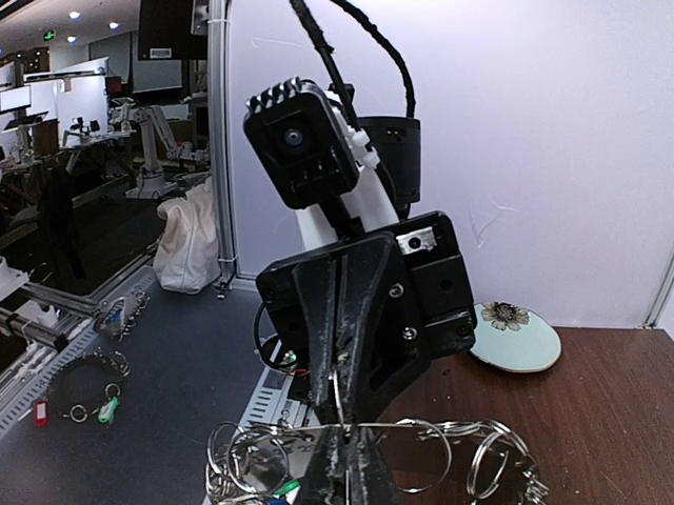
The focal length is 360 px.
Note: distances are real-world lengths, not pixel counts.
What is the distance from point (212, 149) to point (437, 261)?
23.42 inches

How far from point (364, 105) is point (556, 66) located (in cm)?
35.8

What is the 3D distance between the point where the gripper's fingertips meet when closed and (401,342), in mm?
64

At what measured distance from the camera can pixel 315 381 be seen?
10.3cm

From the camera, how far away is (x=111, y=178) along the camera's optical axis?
3.566m

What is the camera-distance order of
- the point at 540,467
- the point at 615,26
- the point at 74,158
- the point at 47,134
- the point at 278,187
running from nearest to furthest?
the point at 278,187
the point at 540,467
the point at 615,26
the point at 47,134
the point at 74,158

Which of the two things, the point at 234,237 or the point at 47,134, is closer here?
the point at 234,237

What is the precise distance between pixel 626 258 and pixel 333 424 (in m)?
0.814

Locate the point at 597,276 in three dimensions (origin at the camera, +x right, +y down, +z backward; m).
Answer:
(0.557, 0.058, -0.642)

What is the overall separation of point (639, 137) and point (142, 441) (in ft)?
3.195

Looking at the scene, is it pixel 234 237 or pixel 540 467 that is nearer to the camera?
pixel 540 467

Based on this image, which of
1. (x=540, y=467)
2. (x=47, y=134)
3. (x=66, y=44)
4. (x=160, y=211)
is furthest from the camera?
(x=66, y=44)

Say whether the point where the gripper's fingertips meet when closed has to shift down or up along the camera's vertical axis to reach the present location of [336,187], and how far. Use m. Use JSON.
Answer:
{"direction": "up", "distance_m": 0.080}

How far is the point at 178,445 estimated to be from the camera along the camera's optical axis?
1.217 ft

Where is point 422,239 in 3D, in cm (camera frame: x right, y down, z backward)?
(3.8, -0.5, -16.6)

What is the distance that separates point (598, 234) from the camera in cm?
60.5

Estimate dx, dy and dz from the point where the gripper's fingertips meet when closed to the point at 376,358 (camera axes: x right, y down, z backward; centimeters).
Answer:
(1.3, -0.8, -5.7)

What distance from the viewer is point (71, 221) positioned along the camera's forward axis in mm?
1793

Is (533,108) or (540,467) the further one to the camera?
(533,108)

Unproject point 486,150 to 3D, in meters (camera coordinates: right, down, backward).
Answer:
(0.257, -0.176, -0.588)

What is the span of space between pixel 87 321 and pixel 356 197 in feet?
2.162

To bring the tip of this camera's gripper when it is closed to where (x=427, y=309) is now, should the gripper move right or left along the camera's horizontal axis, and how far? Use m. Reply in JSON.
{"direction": "right", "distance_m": 0.039}

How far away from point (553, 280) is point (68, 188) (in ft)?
7.744

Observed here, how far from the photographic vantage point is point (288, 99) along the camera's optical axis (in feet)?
0.414

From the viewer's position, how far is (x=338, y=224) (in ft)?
0.569

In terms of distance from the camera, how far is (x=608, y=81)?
1.581ft

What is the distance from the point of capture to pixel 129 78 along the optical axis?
11.640 feet
